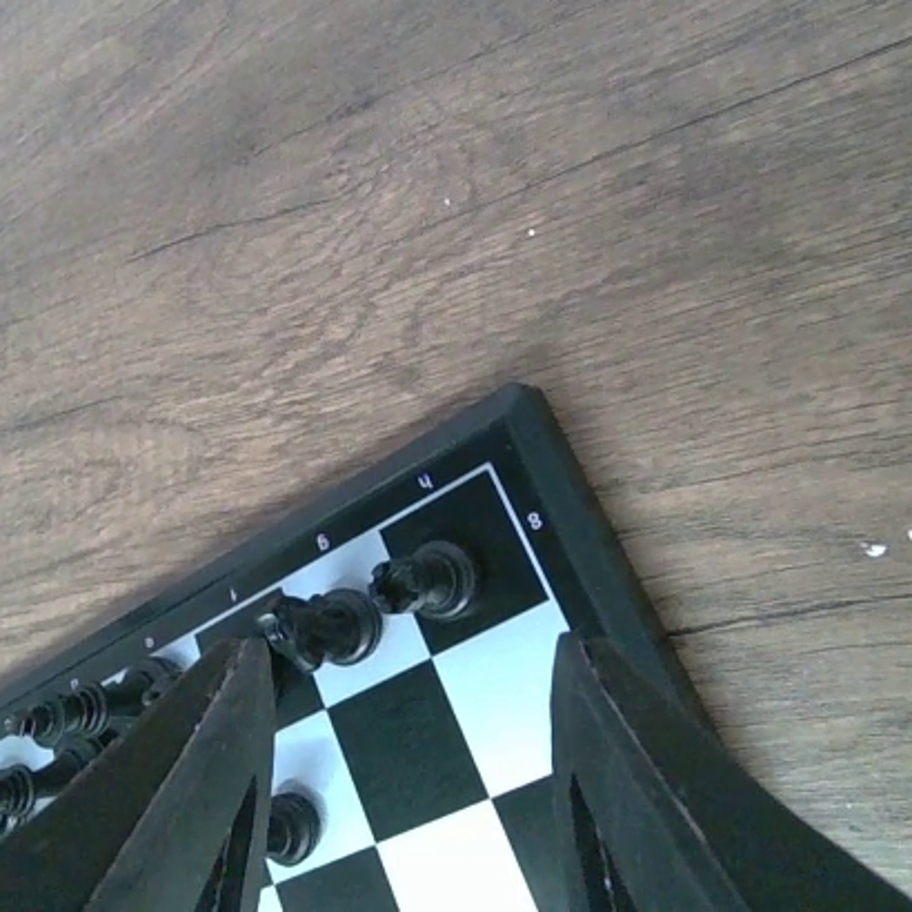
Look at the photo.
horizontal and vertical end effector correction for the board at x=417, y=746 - 0.2 centimeters to the right, then 8.6 centimeters down
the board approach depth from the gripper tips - 7.0 centimeters
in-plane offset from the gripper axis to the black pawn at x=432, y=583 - 0.5 centimeters to the right, then 4.5 centimeters down
